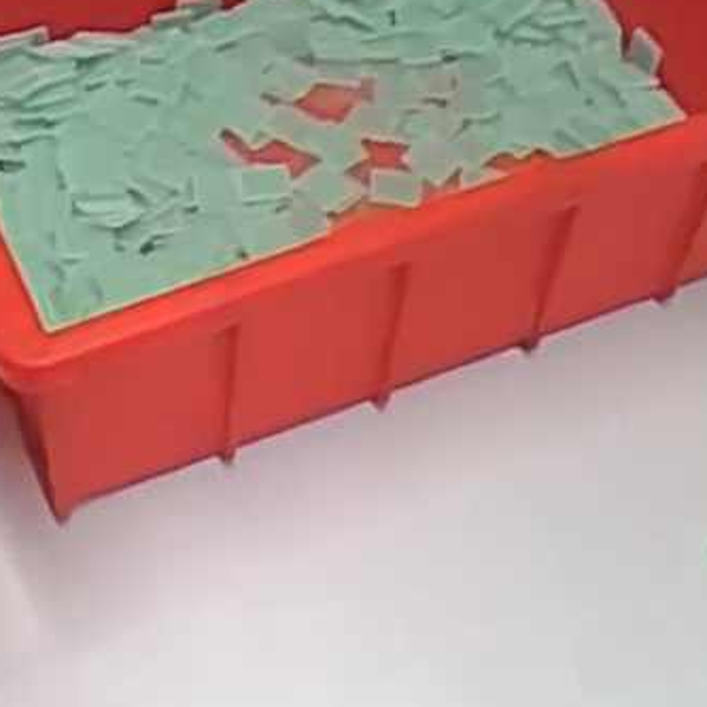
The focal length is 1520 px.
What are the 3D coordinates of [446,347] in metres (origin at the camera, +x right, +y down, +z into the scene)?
(0.020, -0.001, 0.323)

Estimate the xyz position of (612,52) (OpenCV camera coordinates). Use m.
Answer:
(0.065, -0.076, 0.384)

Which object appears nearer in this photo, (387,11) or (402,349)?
(402,349)

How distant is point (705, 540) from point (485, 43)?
0.140m

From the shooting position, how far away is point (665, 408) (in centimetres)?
33.1

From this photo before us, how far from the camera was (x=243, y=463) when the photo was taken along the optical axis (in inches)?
12.55

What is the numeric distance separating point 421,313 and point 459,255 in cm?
1.9

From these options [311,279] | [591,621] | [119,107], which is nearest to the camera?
[311,279]

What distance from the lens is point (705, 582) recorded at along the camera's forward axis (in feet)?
1.023

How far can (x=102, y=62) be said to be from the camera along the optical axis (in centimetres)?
36.0

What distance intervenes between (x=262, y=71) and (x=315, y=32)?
19mm

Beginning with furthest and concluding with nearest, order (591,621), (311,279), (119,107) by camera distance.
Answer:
(119,107) → (591,621) → (311,279)

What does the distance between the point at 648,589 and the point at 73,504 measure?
0.376ft

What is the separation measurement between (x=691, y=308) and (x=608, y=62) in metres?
0.071

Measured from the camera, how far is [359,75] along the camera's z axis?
1.240 feet

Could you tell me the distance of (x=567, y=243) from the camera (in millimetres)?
303

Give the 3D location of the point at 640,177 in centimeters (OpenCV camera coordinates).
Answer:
(5.5, -3.4, 29.7)

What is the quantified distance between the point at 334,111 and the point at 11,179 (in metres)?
0.082

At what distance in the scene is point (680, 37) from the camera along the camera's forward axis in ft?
1.197

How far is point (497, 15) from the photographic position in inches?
15.24

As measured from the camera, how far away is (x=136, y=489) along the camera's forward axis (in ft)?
1.019

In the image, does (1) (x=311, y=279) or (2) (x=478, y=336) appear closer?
(1) (x=311, y=279)

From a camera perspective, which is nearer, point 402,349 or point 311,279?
point 311,279
